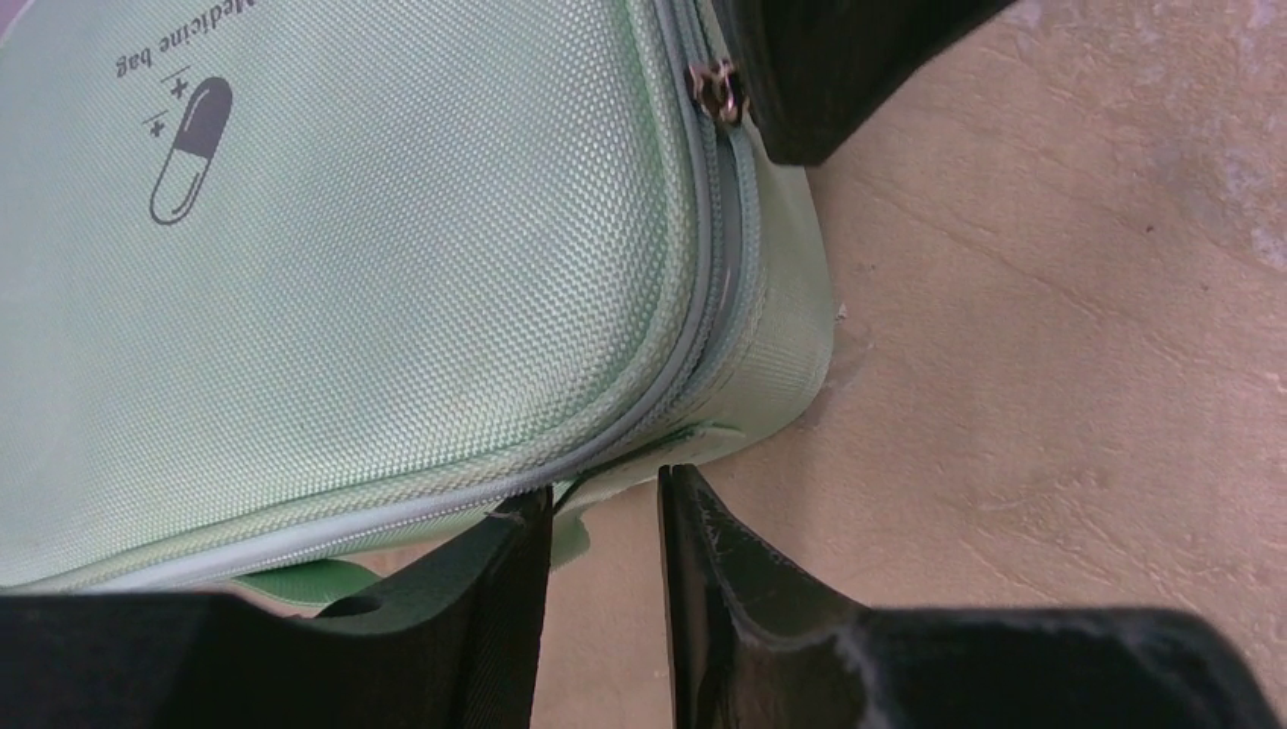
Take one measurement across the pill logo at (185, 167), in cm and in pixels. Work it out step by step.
Real size ≈ 4.0 cm
Endpoints: (163, 224), (220, 78)
Size in the image = √((220 - 163)² + (224 - 78)²) = 157 px
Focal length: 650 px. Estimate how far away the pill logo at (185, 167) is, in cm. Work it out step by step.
Distance = focal length · real size / size in the image = 650 · 4.0 / 157 = 16.6 cm
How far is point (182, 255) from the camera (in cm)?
16.3
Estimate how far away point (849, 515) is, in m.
0.18
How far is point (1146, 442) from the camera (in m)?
0.15
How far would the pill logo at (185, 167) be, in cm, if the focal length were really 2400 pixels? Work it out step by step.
Distance = focal length · real size / size in the image = 2400 · 4.0 / 157 = 61.1 cm
